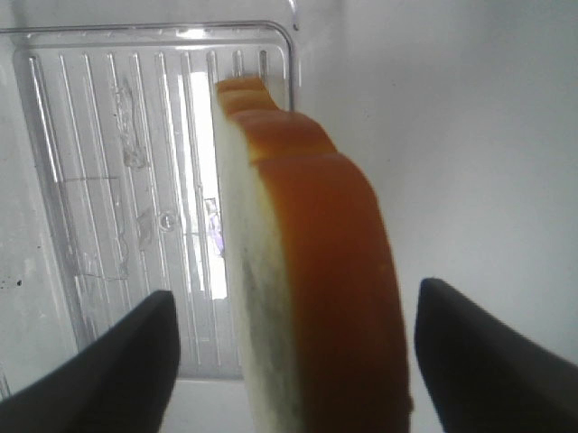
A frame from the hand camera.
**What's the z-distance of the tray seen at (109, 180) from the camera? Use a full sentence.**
Measured from the camera, the tray seen at (109, 180) is 21.5cm away.

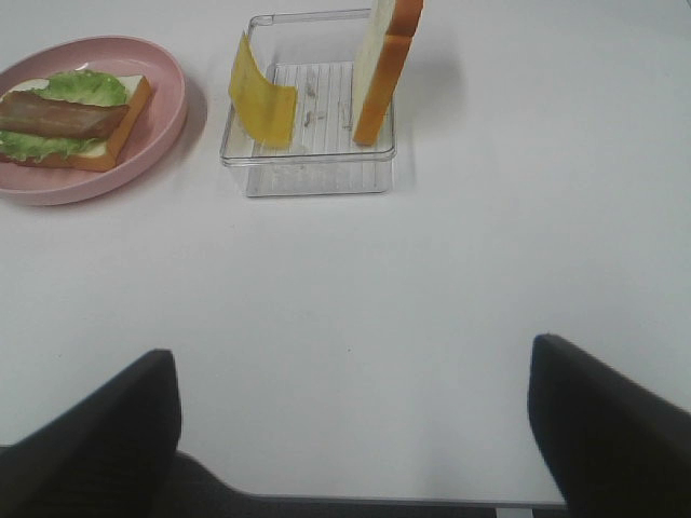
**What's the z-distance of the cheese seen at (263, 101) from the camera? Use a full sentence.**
Measured from the camera, the cheese seen at (263, 101) is 49.3cm away.

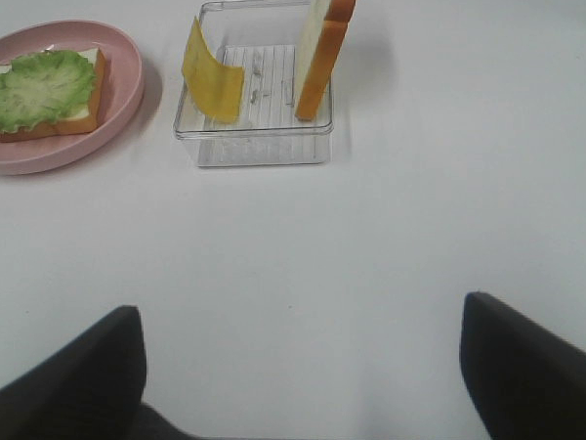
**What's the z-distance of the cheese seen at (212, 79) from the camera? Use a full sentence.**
Measured from the camera, the cheese seen at (212, 79) is 48.2cm away.

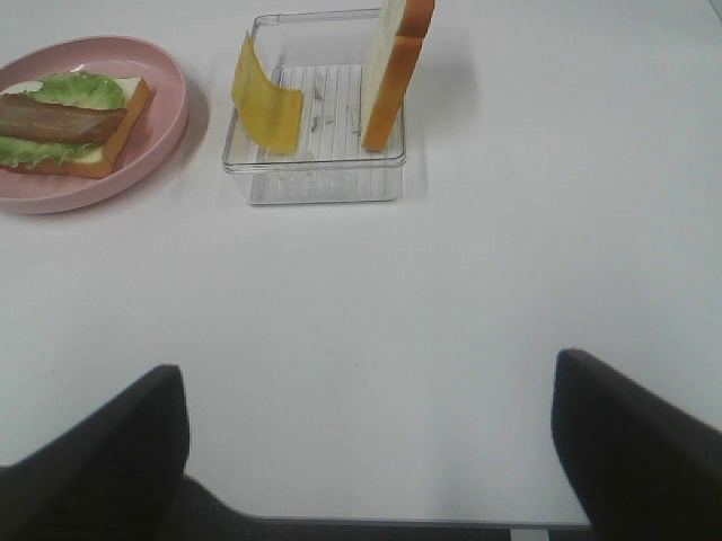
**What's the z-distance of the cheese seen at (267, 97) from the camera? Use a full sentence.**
Measured from the camera, the cheese seen at (267, 97) is 49.5cm away.

